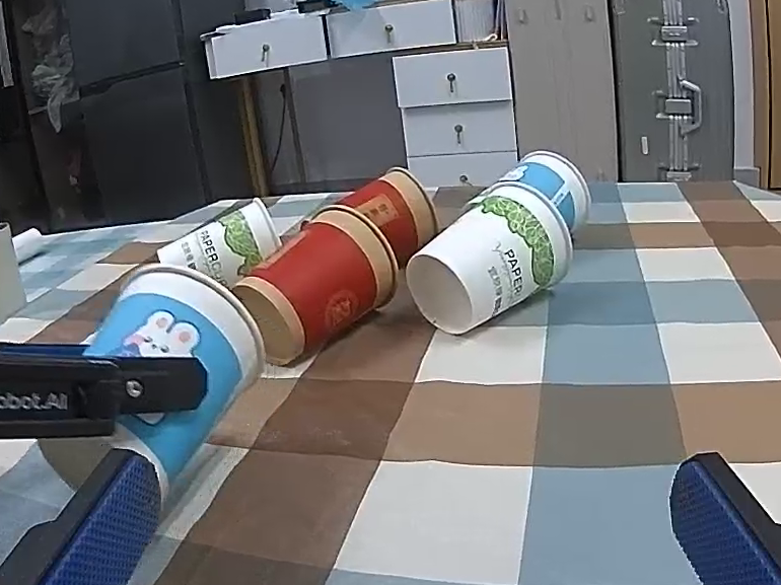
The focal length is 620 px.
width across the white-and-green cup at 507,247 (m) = 0.061
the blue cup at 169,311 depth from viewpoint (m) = 0.226
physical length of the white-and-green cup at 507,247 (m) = 0.103
